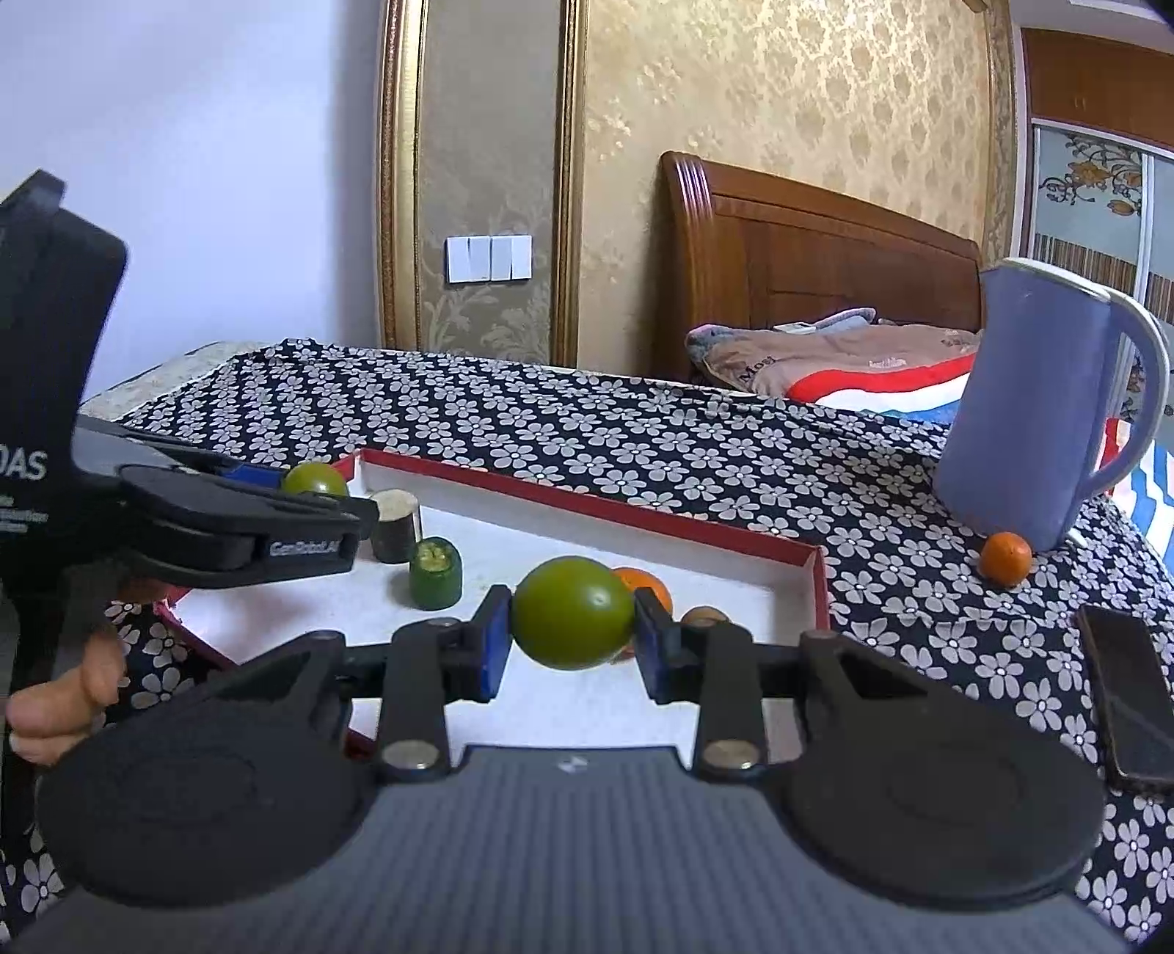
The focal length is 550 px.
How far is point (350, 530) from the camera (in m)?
0.168
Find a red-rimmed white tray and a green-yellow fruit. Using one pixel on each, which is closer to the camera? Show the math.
Red-rimmed white tray: pixel (507, 525), depth ≈ 35.3 cm
Green-yellow fruit: pixel (572, 614), depth ≈ 12.8 cm
Depths: 12.8 < 35.3
Closer to the camera: green-yellow fruit
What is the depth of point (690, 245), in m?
1.125
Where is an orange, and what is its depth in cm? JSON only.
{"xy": [1004, 561], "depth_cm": 29.6}
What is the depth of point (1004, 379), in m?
0.342
